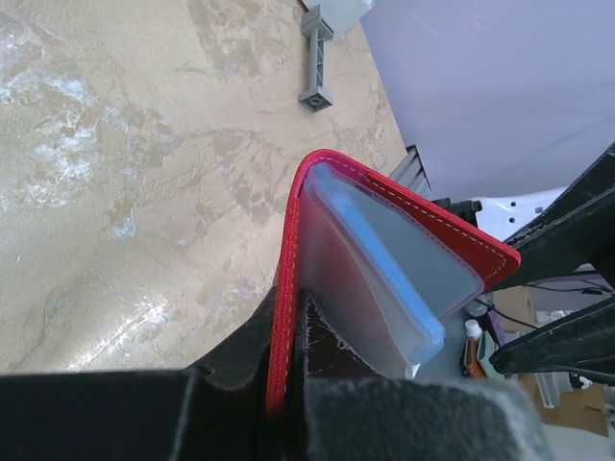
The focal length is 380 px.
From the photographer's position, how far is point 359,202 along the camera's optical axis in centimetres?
12.2

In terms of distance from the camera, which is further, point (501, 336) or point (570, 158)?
point (501, 336)

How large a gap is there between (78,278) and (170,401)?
0.251 m

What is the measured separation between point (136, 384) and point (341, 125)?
53.4 centimetres

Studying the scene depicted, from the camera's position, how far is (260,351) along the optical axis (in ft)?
0.275

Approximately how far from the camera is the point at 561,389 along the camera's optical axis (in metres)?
1.317

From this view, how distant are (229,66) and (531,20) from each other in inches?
18.59

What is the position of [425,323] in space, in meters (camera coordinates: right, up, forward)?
(0.031, -0.025, 0.104)

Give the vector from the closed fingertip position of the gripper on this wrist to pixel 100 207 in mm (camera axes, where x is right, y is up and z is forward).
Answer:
(-139, 42, 108)

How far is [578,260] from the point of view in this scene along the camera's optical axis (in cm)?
16.2

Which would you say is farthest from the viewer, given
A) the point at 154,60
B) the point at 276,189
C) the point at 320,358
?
the point at 276,189

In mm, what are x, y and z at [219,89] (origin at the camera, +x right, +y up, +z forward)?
(-91, 139, 360)

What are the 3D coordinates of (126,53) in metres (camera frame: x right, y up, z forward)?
(-0.146, 0.140, 0.288)

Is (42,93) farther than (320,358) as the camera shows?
Yes

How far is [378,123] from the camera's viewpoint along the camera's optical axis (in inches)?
25.13

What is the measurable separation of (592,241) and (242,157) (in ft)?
0.977

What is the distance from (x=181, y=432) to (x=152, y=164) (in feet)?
0.962

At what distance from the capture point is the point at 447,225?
0.401 feet

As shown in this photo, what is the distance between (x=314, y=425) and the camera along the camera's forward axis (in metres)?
0.030

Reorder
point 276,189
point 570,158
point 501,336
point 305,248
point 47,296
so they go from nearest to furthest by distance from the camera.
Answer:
point 305,248 → point 47,296 → point 276,189 → point 570,158 → point 501,336

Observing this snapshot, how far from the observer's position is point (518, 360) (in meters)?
0.123

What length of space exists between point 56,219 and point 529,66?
2.177 ft

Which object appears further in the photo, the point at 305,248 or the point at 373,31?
the point at 373,31

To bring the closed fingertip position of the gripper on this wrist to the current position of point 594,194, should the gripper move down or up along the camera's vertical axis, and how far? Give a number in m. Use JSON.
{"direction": "up", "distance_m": 0.039}

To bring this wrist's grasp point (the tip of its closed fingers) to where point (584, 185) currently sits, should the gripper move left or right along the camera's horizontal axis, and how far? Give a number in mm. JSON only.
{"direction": "right", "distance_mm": 109}

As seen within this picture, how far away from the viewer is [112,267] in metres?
0.257

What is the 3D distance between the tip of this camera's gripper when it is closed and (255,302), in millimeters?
216
